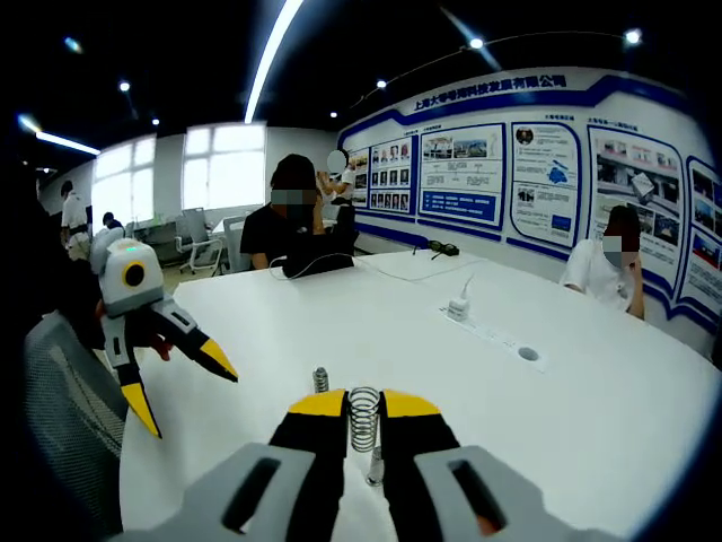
### Tell me how far into the scene the surface at [411, 227] sits, measured from the camera.
(A) 34 centimeters
(B) 71 centimeters
(C) 147 centimeters
(D) 306 centimeters
(D) 306 centimeters

### Compared with the surface at [332, 296], is the surface at [424, 200] closer to the camera?
(A) No
(B) Yes
(A) No

### Quick one: depth of the surface at [395, 286]?
(A) 93 centimeters
(B) 62 centimeters
(C) 28 centimeters
(D) 41 centimeters
(B) 62 centimeters

### At what distance from the camera does the surface at [385, 226] appear?
(A) 354 centimeters
(B) 836 centimeters
(C) 1285 centimeters
(D) 544 centimeters
(A) 354 centimeters

